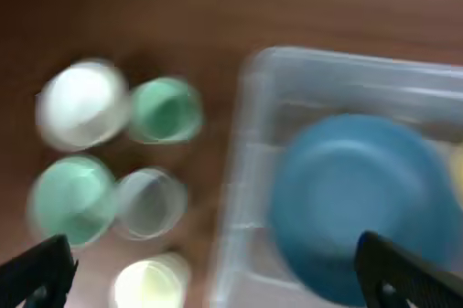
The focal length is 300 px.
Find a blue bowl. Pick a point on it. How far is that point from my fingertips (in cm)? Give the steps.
Where the fingertips would meet: at (215, 249), depth ≈ 9.5 cm
Blue bowl: at (363, 203), depth ≈ 35.9 cm
Forward = object depth − fingertip depth = 35.9 − 9.5 = 26.4 cm
Right of the fingertips ≈ 17.8 cm
Down from the fingertips ≈ 3.8 cm
Distance = √(forward² + right² + down²) = √(26.4² + 17.8² + 3.8²) = 32.1 cm
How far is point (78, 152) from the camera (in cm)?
46.0
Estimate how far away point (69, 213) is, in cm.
44.8
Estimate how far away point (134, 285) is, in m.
0.353
